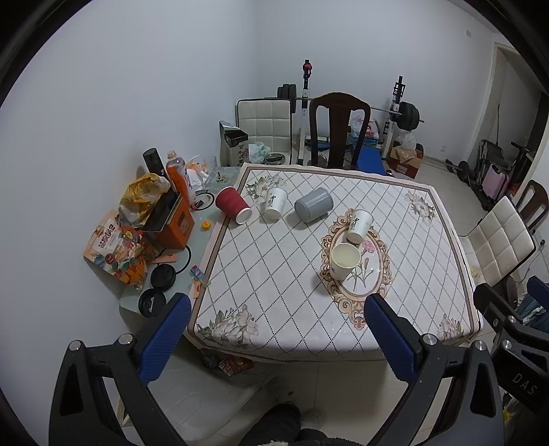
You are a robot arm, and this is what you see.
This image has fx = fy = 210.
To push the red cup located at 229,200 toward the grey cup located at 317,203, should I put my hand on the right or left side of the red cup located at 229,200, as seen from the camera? left
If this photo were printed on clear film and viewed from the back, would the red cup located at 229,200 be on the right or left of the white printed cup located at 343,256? right
